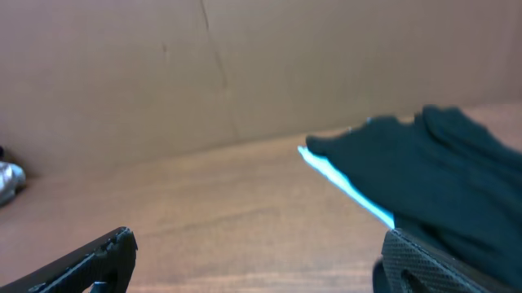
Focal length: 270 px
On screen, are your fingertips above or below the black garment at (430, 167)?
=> below
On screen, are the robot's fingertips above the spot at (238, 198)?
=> no
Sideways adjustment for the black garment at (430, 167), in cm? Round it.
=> right: 26
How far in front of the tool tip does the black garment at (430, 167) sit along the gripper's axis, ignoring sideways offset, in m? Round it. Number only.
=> 0.28
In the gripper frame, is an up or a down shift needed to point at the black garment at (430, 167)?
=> down
